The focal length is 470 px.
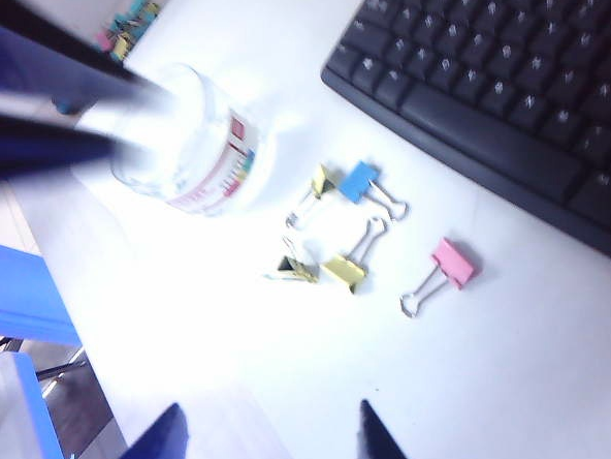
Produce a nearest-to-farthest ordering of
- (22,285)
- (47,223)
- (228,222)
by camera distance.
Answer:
(228,222) < (47,223) < (22,285)

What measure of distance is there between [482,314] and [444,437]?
67mm

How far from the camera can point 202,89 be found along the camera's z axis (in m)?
0.327

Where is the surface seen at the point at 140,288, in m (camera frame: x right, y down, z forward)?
(-0.165, 0.060, 0.479)

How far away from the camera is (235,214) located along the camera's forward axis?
0.367m

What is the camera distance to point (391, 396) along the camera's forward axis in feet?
0.865

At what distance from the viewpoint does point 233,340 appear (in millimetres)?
333

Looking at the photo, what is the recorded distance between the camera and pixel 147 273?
1.579 feet

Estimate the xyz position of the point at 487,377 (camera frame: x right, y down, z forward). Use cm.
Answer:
(9.4, 7.6, 24.1)

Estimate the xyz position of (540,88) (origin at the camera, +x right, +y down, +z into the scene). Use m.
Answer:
(0.123, -0.074, 0.243)

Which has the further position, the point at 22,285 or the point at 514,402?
the point at 22,285

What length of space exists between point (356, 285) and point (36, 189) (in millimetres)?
530

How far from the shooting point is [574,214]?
0.743ft

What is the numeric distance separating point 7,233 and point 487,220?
2.342 m

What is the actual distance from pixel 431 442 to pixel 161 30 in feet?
1.529

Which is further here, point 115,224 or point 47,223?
point 47,223

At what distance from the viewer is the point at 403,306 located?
0.900 feet

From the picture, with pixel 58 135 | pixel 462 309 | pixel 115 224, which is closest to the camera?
pixel 58 135

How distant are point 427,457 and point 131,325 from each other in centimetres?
32.5

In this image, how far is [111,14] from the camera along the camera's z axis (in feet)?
2.219

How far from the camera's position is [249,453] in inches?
14.22

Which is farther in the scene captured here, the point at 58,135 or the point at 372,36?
the point at 372,36

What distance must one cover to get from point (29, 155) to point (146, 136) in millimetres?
230
